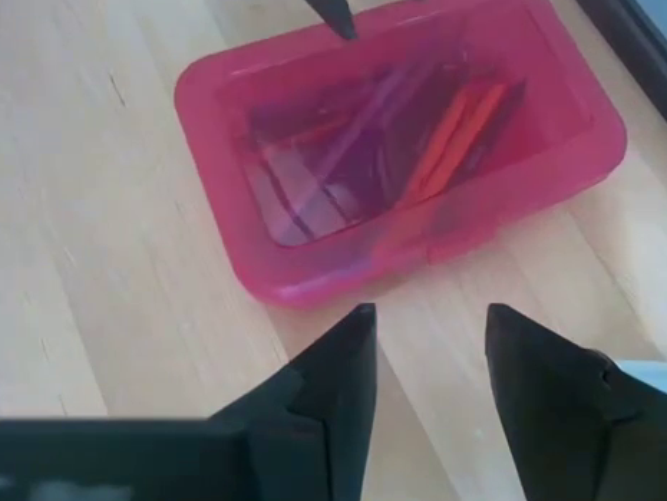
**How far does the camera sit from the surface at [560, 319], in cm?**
23.2 centimeters.

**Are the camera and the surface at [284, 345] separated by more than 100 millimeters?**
Yes.

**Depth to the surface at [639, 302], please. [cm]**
The camera is 23.3 centimeters from the surface at [639, 302].

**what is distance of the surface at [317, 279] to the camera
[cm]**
Approximately 20.4 centimeters.

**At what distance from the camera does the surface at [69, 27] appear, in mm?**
It's about 307 millimeters away.

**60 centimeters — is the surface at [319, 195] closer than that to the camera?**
Yes.

